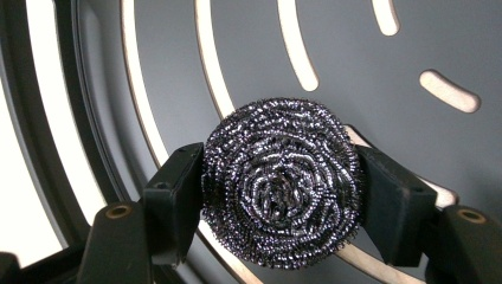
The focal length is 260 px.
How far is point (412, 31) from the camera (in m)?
0.112
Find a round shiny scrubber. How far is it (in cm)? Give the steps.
Pixel: (281, 179)
Edges: (282, 98), (282, 268)
Apparent size = 268 − 98 = 170 px
Physical size ≈ 4.8 cm
Distance = focal length × physical size ÷ apparent size = 260 × 4.8 ÷ 170 = 7.3 cm
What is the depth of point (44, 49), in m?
0.142
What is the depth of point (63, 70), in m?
0.140
